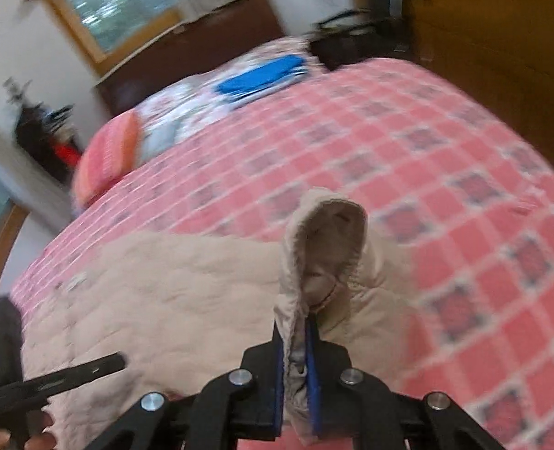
Between the pink plaid bedspread at column 500, row 211 and pixel column 463, row 358, how far is it? Just about 143 millimeters.
The pink plaid bedspread at column 500, row 211 or pixel column 463, row 358: which one is nearer the camera? Pixel column 463, row 358 is nearer the lens.
Next: pixel column 233, row 133 or pixel column 332, row 128, which is closer to the camera? Pixel column 332, row 128 is closer.
